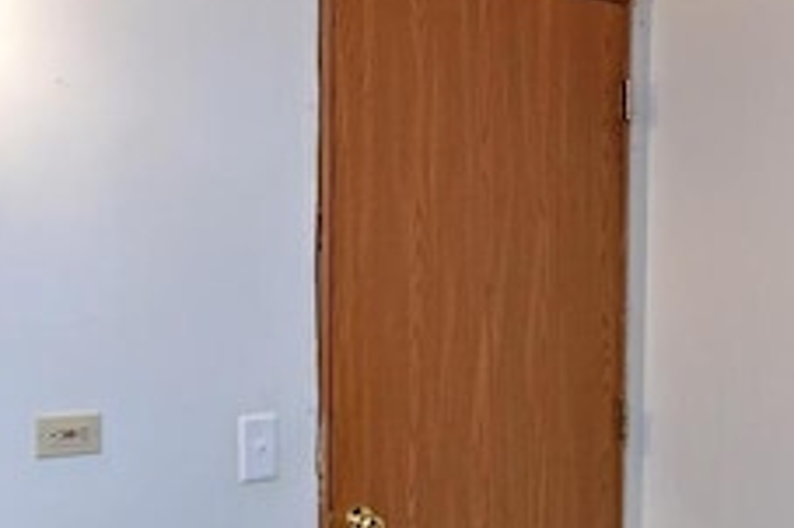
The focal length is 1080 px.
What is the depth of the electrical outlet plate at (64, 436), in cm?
187.0
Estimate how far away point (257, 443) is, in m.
2.08
